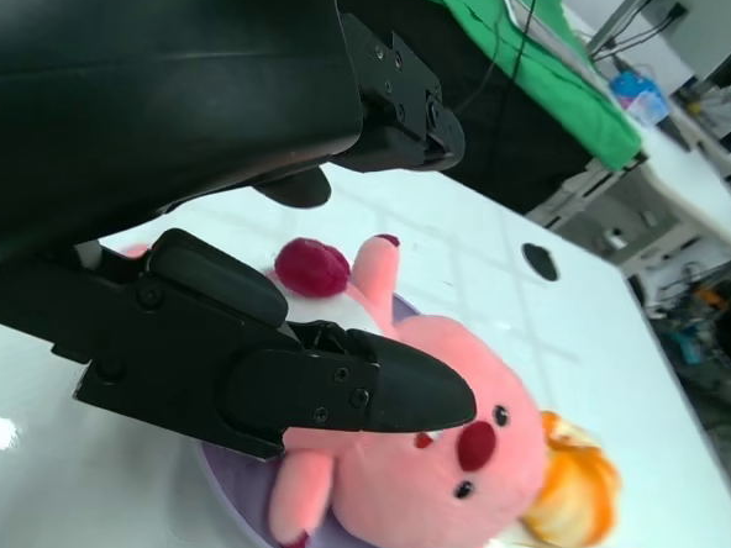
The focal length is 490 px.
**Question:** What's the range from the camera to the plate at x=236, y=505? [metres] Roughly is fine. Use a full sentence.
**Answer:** Seen from the camera, the plate at x=236, y=505 lies at a depth of 0.20 m.

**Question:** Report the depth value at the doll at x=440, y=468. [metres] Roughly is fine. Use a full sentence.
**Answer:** From the viewpoint of this photo, the doll at x=440, y=468 is 0.17 m away.

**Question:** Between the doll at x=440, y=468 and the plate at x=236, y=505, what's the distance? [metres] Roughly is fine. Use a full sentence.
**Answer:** The straight-line distance between the doll at x=440, y=468 and the plate at x=236, y=505 is 0.09 m.

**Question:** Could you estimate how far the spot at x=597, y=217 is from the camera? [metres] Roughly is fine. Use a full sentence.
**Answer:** The picture puts the spot at x=597, y=217 at a depth of 2.73 m.

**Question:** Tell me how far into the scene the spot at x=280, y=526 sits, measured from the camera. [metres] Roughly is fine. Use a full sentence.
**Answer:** The spot at x=280, y=526 lies at roughly 0.16 m from the camera.

